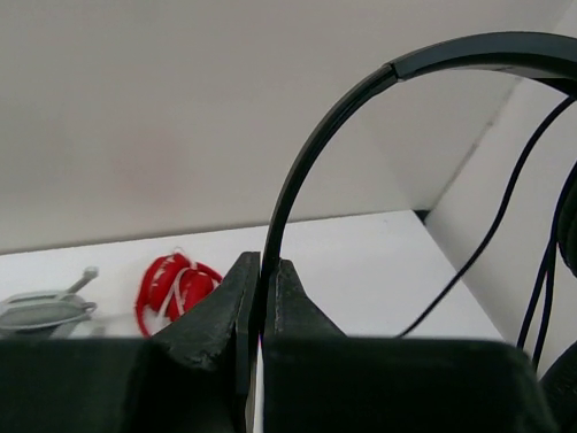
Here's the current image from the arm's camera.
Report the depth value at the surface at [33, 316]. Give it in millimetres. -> I'd estimate 548 mm.
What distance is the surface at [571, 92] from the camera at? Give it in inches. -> That's 5.0 in.
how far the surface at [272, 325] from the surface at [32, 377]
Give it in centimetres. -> My estimate is 5.8 cm.
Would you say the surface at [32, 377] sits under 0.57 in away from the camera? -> No.
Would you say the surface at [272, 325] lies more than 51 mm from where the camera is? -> Yes.
